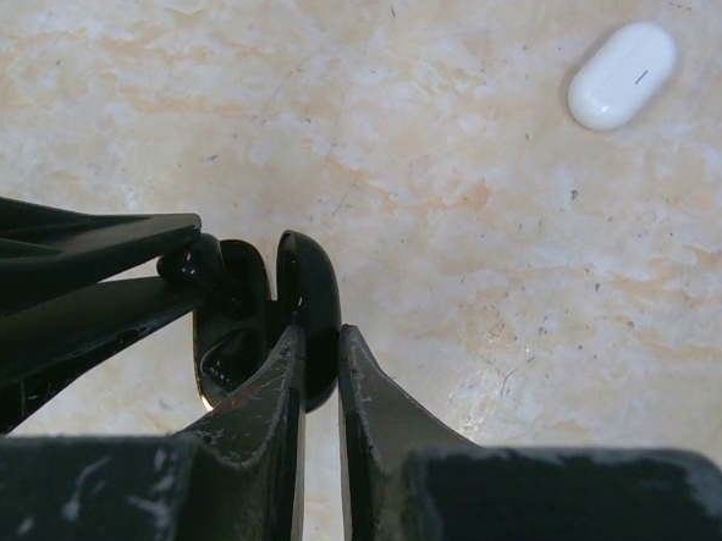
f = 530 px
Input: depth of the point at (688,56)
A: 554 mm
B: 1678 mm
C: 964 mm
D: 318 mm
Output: D: 318 mm
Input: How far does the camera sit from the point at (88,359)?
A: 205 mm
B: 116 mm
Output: B: 116 mm
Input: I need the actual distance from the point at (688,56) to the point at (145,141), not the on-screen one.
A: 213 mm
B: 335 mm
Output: B: 335 mm
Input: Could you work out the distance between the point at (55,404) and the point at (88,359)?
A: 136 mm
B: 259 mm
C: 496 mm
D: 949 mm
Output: B: 259 mm
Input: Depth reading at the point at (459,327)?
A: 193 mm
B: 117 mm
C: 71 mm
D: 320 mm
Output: D: 320 mm
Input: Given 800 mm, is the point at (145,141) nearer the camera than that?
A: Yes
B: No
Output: A: Yes
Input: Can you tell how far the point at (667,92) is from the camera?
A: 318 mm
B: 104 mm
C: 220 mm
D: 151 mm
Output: A: 318 mm
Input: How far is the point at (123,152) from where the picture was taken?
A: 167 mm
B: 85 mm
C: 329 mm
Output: C: 329 mm
